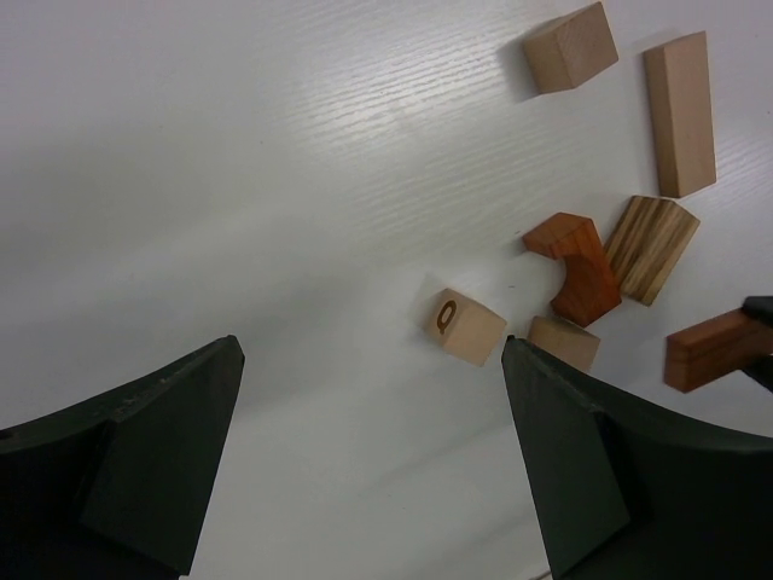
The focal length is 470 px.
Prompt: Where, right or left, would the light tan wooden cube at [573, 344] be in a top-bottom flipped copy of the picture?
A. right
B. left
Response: A

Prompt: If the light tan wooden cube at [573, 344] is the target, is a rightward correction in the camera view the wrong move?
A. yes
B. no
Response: B

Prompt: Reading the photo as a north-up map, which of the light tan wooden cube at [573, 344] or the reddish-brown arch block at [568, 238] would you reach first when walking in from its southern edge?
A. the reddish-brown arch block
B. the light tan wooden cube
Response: B

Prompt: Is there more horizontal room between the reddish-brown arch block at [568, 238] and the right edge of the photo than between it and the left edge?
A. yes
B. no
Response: B

